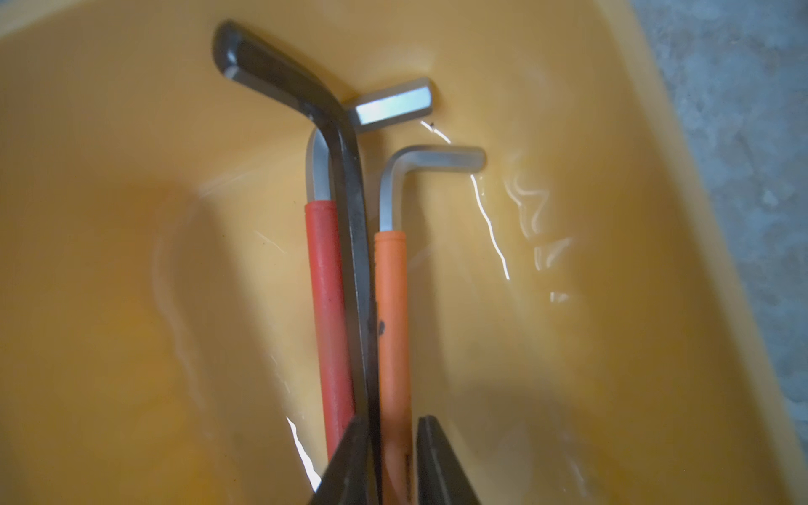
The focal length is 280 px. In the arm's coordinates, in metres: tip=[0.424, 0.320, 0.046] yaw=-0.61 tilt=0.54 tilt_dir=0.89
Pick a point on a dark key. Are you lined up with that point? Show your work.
Dark key: pixel (350, 197)
Spot straight below the gripper: (396, 425)
Gap right in the picture ≈ -0.016 m
Gap up in the picture ≈ 0.072 m
Picture right, in the arm's axes = (cos(yaw), sin(yaw)) = (cos(-0.61), sin(-0.61)) = (0.820, -0.573)
Picture up, in the arm's axes = (-sin(yaw), cos(yaw)) = (0.573, 0.820)
Move = gap right × picture right + gap up × picture up = -0.016 × (0.820, -0.573) + 0.072 × (0.573, 0.820) = (0.028, 0.068) m
Target = tip + move = (0.424, 0.320) + (0.028, 0.068) = (0.452, 0.388) m
Length of the move = √(0.028² + 0.068²) = 0.074 m
Lined up (within 0.02 m)? 0.074 ≥ 0.02, so no
